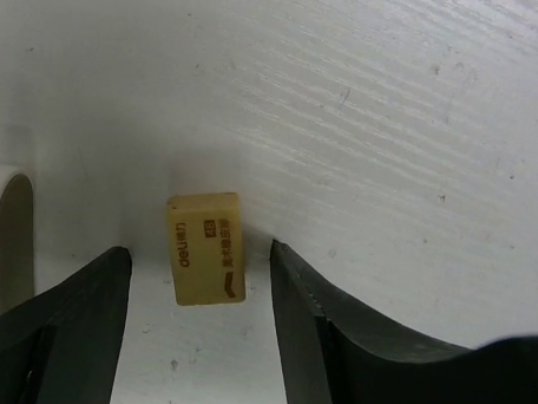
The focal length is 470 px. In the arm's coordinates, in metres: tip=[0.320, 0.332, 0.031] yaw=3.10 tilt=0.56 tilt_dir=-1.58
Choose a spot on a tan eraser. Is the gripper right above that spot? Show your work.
Tan eraser: pixel (207, 255)
Spot straight below the gripper: (199, 255)
Offset right in the image ≈ 0.003 m
Offset up in the image ≈ 0.004 m
Image right, in the arm's axes = (cos(yaw), sin(yaw)) = (cos(3.10), sin(3.10)) = (-0.999, 0.042)
Image up, in the arm's axes = (-sin(yaw), cos(yaw)) = (-0.042, -0.999)
Move = offset right * image right + offset up * image up = 0.003 * (-0.999, 0.042) + 0.004 * (-0.042, -0.999) = (-0.003, -0.004) m
New position = tip + move = (0.320, 0.332) + (-0.003, -0.004) = (0.317, 0.328) m
Distance to move = sqrt((-0.003)^2 + (-0.004)^2) = 0.005 m
Lined up (within 0.02 m)? 0.005 < 0.02, so yes
